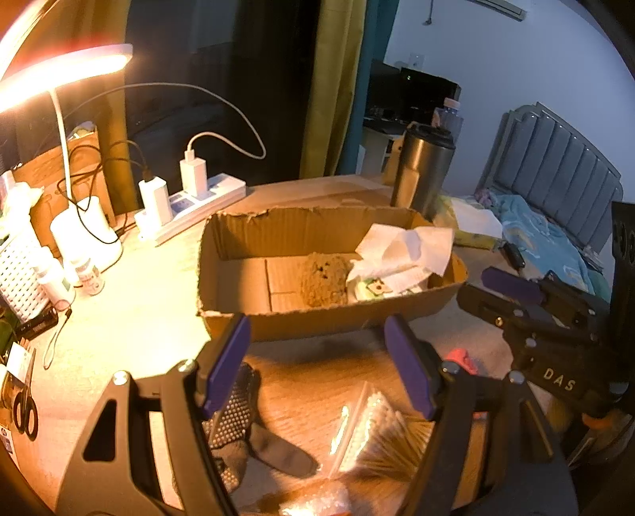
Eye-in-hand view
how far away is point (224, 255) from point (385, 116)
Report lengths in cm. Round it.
162 cm

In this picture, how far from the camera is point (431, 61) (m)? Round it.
1.28 m

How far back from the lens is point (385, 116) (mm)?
1431 mm

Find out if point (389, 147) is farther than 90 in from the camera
No

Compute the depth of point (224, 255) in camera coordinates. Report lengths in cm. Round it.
27 cm

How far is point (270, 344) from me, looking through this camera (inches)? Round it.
9 in

